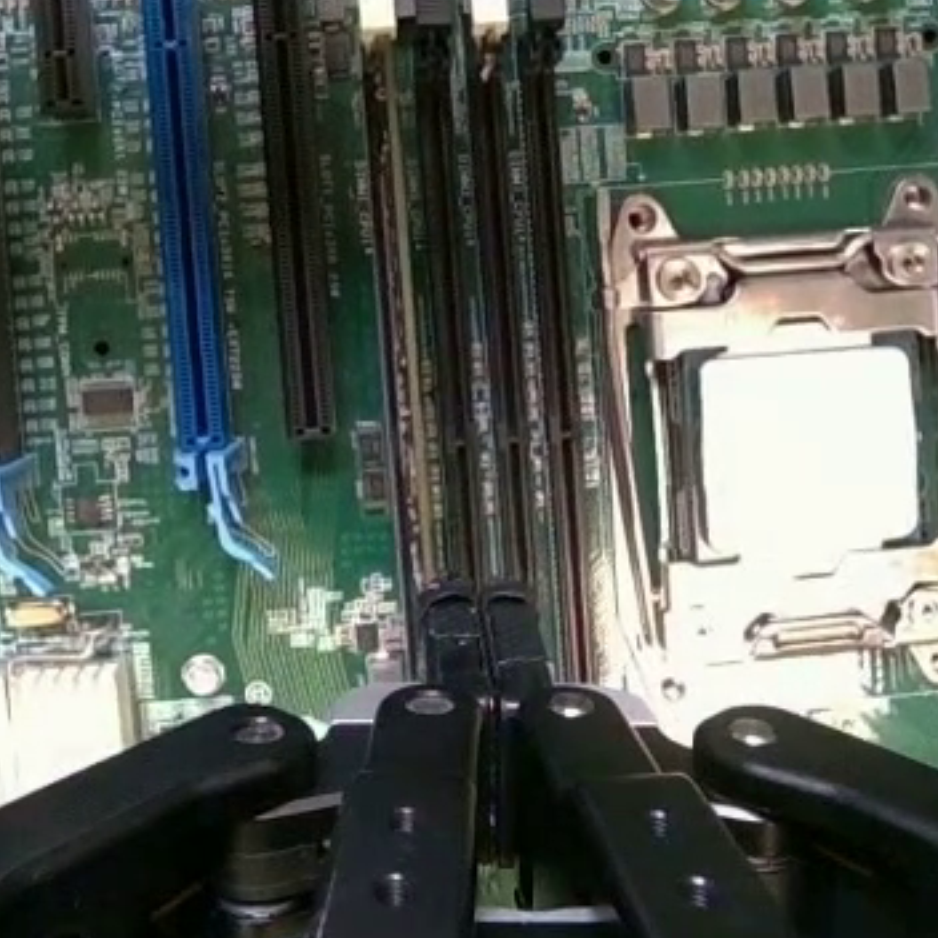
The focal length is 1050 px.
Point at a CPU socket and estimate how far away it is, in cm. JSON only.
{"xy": [795, 427], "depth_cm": 20.3}
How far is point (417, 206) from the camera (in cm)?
20.4
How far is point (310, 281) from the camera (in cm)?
20.1
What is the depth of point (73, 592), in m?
0.205
